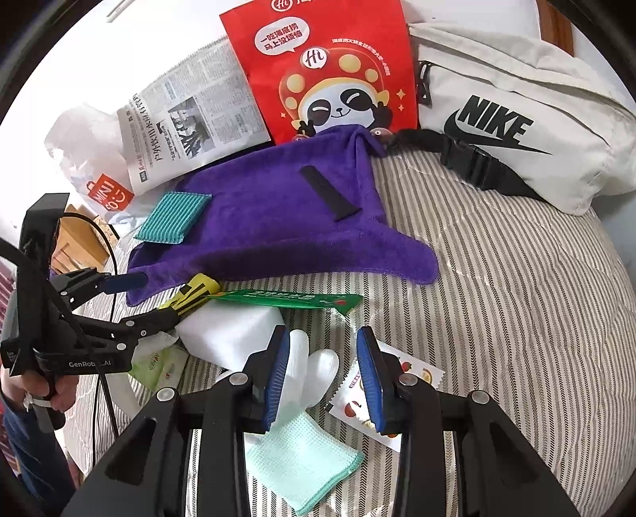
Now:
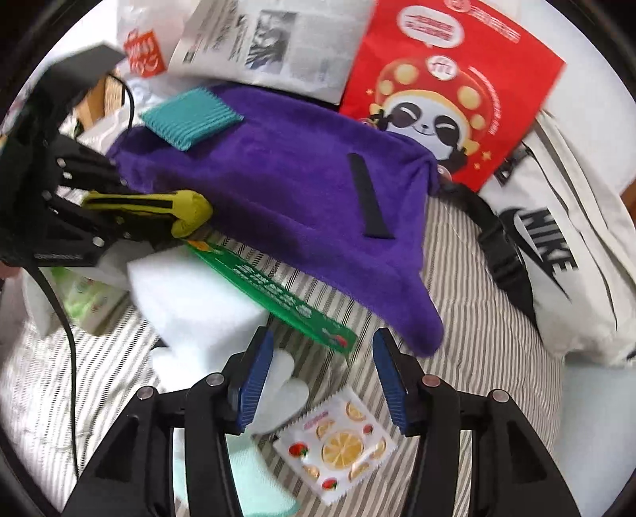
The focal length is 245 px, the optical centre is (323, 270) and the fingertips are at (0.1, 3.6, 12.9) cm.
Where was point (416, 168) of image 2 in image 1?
[353, 145]
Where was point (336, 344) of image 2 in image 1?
[334, 305]
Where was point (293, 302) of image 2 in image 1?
[296, 296]
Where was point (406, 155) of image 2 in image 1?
[341, 142]
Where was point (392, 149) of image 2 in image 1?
[328, 144]
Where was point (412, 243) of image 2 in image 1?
[367, 204]
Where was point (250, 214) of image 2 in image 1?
[241, 255]
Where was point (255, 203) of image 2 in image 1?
[244, 247]
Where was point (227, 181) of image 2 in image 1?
[222, 245]
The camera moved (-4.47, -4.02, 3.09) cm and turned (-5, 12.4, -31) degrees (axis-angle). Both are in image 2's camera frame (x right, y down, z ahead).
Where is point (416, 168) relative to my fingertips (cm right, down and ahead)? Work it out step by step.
In image 1: (353, 145)
Lens distortion: large, but it has little effect on this depth
Corrected for the turn = (353, 145) rotated by (5, -12.4, 31) degrees = (369, 143)
Disparity in x = 369 - 416 = -47 px
Pixels from centre = 369 - 323 = 46 px
Depth = (focal length * move right - pixels from centre * move ahead) / disparity = (245 * (-4.47) - 46 * 3.09) / (-47) = (-1095.15 - 142.14) / (-47) = -1237.29 / (-47) = 26.3 cm
Right of the camera: about 11.4 cm
Down from the camera: about -12.4 cm
Offset = (right, down, depth) - fingertips = (11.4, -12.4, 26.3) - (0.1, 3.6, 12.9) = (11.3, -16.0, 13.4) cm
Would closing now pinch that exact spot? no
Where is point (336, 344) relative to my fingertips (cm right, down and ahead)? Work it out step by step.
In image 1: (334, 305)
Lens distortion: small
Corrected for the turn = (334, 305) rotated by (5, -12.4, 31) degrees = (269, 271)
Disparity in y = 271 - 344 = -73 px
Pixels from centre = 271 - 270 = 1 px
Depth = (focal length * move down - pixels from centre * move ahead) / disparity = (245 * (-4.02) - 1 * 3.09) / (-73) = (-984.9 - 3.09) / (-73) = -987.99 / (-73) = 13.5 cm
Right of the camera = (x - centre x) * depth / focal length = (336 - 323) * 13.5 / 245 = 0.7 cm
Down from the camera = (y - centre y) * depth / focal length = (344 - 270) * 13.5 / 245 = 4.1 cm
Offset = (right, down, depth) - fingertips = (0.7, 4.1, 13.5) - (0.1, 3.6, 12.9) = (0.6, 0.5, 0.6) cm
Would closing now pinch that exact spot? yes
